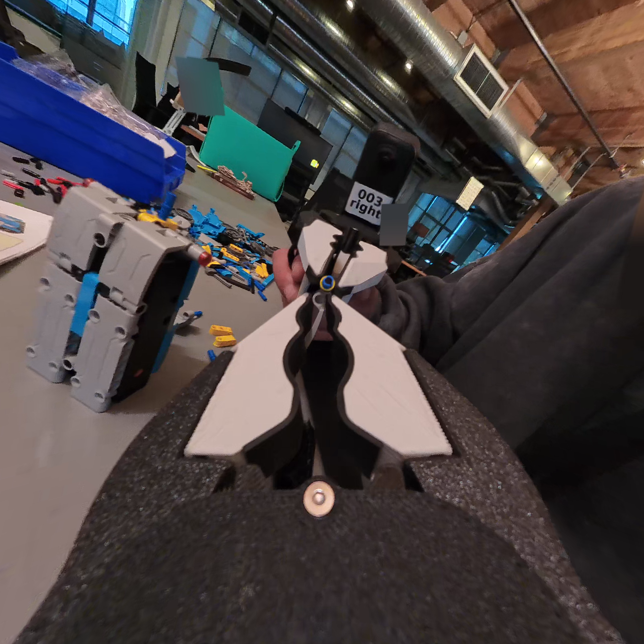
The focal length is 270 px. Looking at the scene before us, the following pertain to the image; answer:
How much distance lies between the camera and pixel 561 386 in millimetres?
238

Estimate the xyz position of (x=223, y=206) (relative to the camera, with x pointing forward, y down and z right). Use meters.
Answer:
(0.775, -0.329, -0.279)

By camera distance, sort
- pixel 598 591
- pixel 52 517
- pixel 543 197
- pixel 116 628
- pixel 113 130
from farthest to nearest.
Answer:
1. pixel 543 197
2. pixel 113 130
3. pixel 598 591
4. pixel 52 517
5. pixel 116 628

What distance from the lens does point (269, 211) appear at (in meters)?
1.134

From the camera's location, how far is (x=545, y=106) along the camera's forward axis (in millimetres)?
3559

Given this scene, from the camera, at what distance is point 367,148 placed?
230 millimetres

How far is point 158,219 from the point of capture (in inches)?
5.99

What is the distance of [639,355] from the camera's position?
207 mm

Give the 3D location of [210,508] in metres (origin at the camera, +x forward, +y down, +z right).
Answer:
(0.050, 0.034, -0.020)

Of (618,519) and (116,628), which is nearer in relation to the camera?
(116,628)

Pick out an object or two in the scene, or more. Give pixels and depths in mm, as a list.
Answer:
- green bag [247, 152]: 1291 mm
- pin [328, 283]: 142 mm
- blue bin [86, 127]: 392 mm

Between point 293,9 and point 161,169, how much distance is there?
549.9cm

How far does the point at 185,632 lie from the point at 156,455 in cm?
3.4

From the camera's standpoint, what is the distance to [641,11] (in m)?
2.180

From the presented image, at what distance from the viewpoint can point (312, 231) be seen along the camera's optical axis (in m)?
0.191

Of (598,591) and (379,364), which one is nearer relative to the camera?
(379,364)

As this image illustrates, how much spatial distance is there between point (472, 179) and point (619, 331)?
3790 mm

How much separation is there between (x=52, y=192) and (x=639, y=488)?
62.2 centimetres
